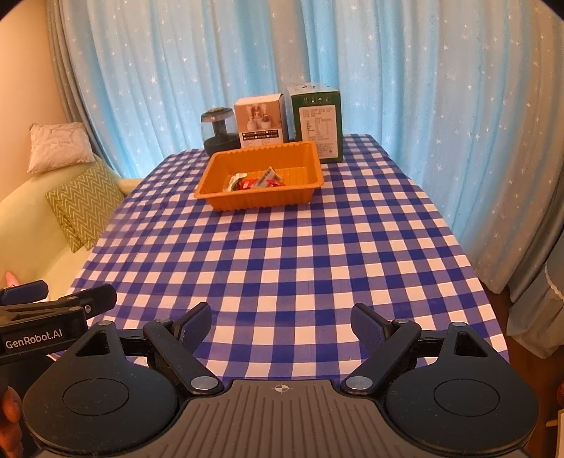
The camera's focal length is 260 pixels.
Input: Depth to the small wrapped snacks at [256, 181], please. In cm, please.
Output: 61.2 centimetres from the camera.
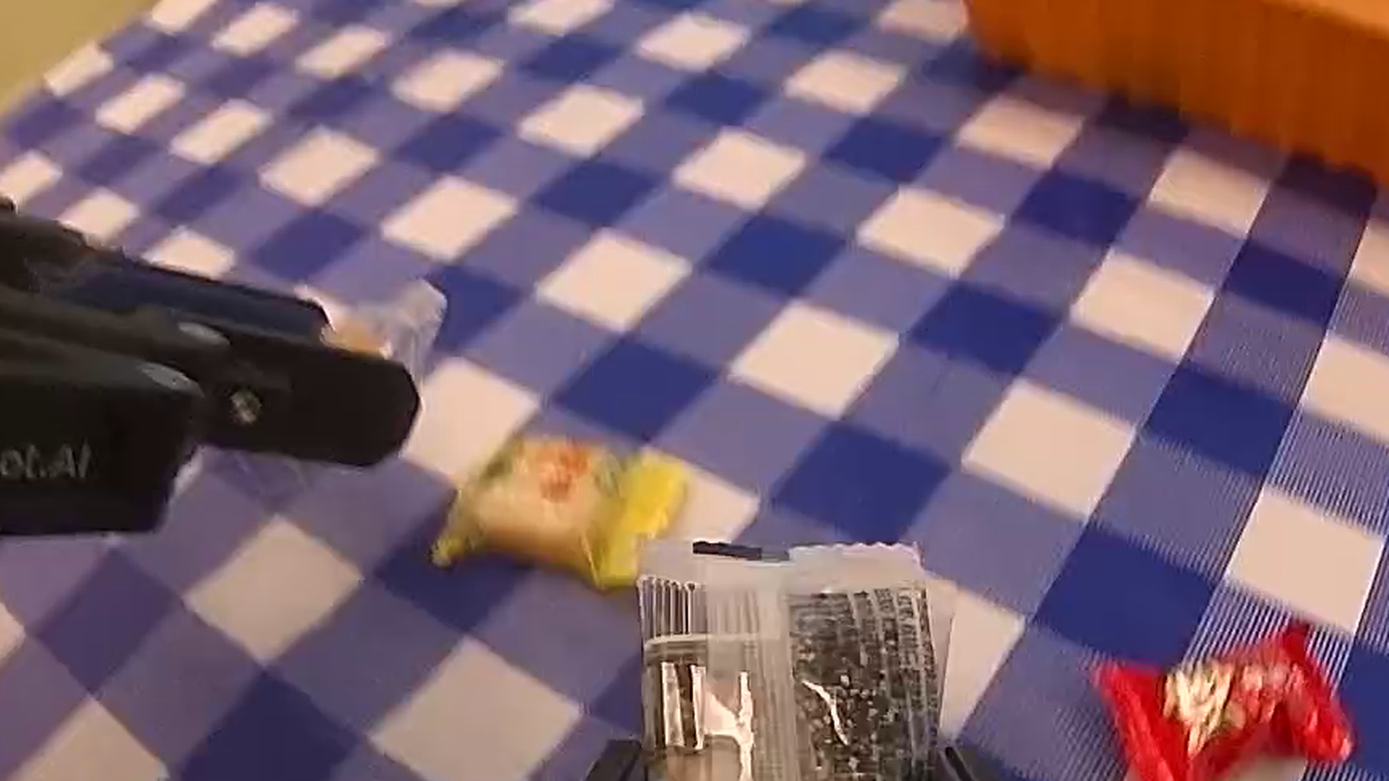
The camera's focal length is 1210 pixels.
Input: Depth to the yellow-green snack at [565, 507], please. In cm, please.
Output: 21.9 centimetres from the camera.
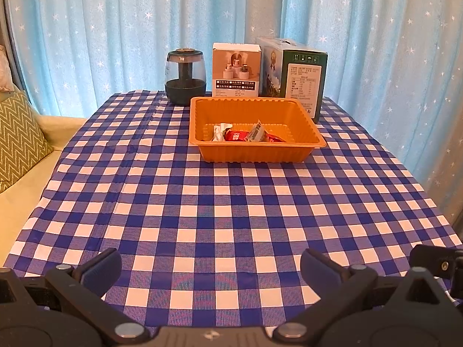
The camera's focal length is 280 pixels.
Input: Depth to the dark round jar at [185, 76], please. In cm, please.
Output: 80.2 centimetres from the camera.
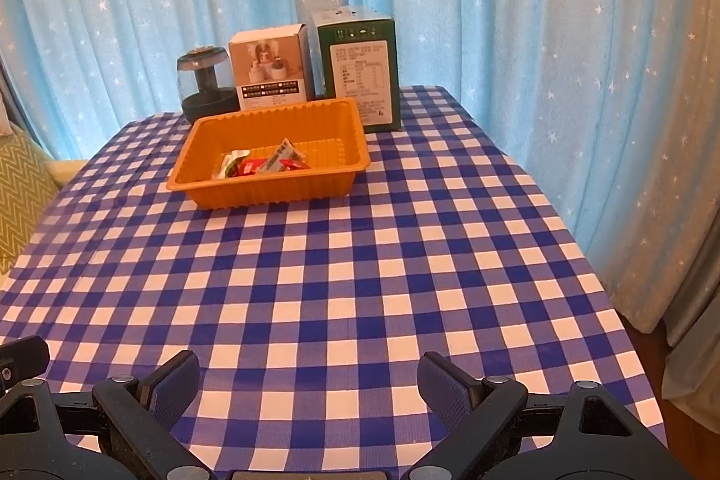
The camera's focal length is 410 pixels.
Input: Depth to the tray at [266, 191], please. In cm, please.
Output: 55.5 centimetres from the camera.
